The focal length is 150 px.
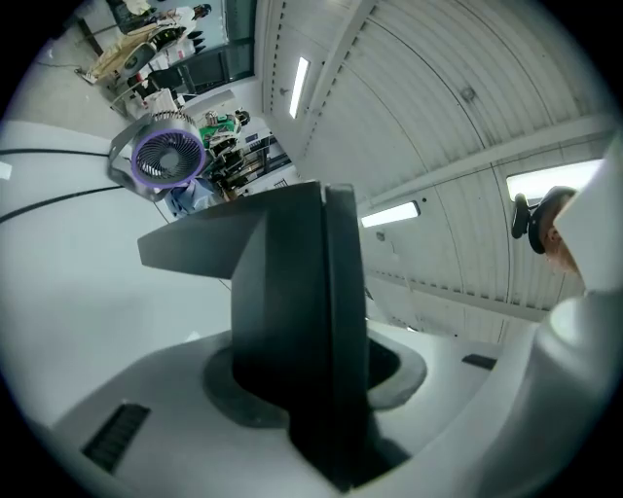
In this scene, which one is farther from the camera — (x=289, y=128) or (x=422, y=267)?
(x=289, y=128)

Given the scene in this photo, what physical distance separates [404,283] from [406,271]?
385 millimetres

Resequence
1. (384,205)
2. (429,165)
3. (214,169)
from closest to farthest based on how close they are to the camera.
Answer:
(429,165) → (384,205) → (214,169)

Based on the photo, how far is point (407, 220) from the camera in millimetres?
2169

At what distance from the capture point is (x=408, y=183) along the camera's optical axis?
160.7cm

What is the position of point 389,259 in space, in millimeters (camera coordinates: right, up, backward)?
(1804, -237, -3197)

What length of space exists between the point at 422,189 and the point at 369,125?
1166 millimetres

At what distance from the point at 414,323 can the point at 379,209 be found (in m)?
3.54

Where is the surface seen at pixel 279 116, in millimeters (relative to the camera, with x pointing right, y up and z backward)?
(-864, 3580, -3135)

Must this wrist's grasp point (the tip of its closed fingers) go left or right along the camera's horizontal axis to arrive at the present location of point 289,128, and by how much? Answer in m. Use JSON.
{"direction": "left", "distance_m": 0.590}

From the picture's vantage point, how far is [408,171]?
165.3 centimetres

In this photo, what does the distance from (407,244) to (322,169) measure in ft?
8.36

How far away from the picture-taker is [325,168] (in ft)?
10.59

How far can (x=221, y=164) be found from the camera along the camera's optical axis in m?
4.02

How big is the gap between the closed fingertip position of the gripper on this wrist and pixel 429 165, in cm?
214.4

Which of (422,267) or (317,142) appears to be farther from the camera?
(317,142)

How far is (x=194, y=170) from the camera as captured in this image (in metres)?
0.27

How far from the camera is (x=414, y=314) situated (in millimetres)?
3333

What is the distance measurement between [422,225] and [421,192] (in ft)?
1.76

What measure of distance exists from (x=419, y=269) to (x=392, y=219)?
1.37m

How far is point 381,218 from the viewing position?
7.125ft

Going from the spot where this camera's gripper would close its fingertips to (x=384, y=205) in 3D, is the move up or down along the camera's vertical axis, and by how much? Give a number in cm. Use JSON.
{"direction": "up", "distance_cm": 78.1}

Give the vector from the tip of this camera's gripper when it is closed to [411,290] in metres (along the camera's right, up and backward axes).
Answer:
(2.115, -0.834, -2.654)

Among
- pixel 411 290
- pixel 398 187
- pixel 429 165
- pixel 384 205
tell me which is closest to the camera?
pixel 429 165

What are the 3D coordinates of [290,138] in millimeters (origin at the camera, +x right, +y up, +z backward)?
(-579, 2988, -3428)

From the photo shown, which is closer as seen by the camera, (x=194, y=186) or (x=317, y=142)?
(x=194, y=186)

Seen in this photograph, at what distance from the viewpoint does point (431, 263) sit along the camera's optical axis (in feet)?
7.07
